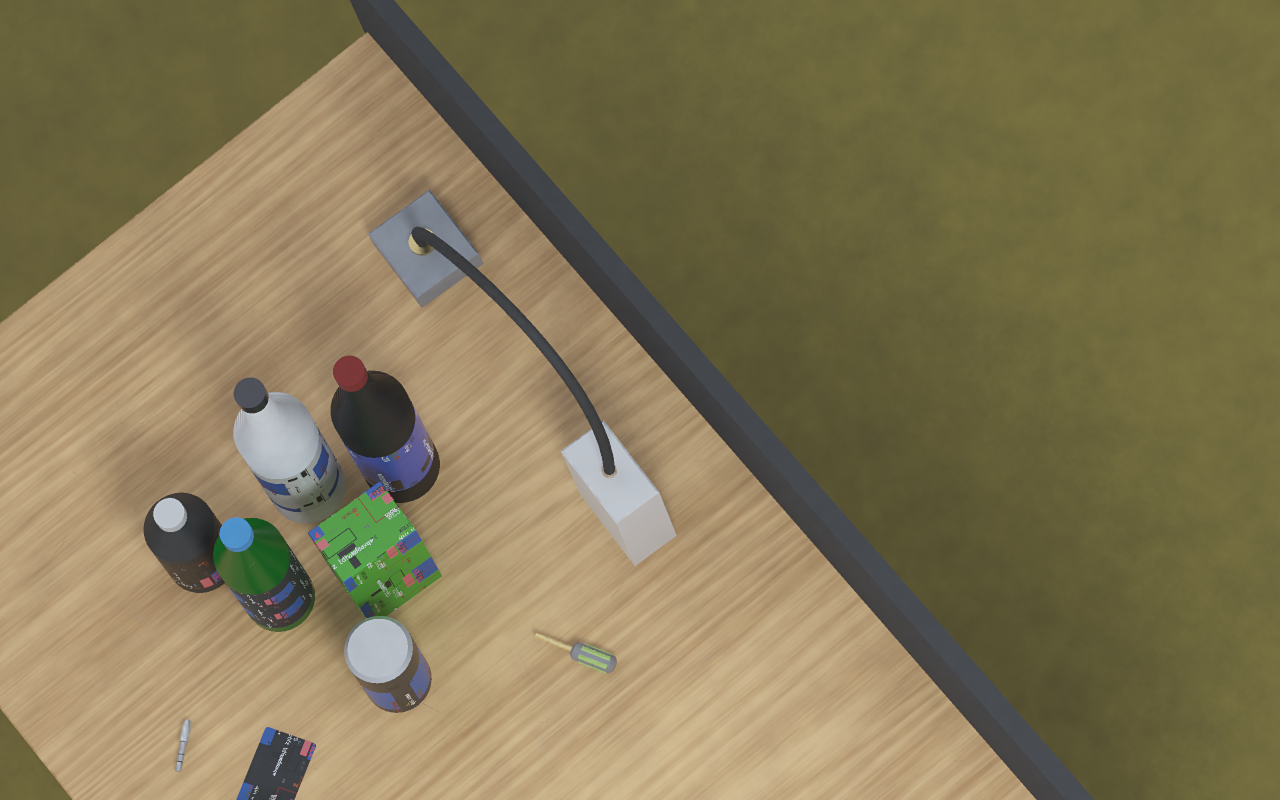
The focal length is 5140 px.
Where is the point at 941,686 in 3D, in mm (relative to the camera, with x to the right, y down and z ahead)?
(287, 273, 4891)

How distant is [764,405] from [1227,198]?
1.906 ft

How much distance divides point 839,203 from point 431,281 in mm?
978

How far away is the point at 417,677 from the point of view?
491.1 centimetres

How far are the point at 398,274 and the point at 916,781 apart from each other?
0.73 metres

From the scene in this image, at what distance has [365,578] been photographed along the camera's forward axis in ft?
16.01

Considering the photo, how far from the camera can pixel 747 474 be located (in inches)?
197.01

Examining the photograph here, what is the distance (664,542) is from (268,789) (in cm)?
45.1

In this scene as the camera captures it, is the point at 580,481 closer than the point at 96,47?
Yes

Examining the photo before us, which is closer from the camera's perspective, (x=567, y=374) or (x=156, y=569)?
(x=567, y=374)

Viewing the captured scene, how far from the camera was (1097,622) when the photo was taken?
18.851 ft

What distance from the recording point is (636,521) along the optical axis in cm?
488.1

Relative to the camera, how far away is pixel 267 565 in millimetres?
4853

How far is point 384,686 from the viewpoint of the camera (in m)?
4.87

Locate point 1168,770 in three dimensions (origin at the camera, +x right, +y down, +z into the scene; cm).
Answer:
(58.5, 41.0, 568.4)

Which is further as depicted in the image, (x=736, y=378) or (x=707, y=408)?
(x=736, y=378)

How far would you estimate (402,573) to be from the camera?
493.3 centimetres
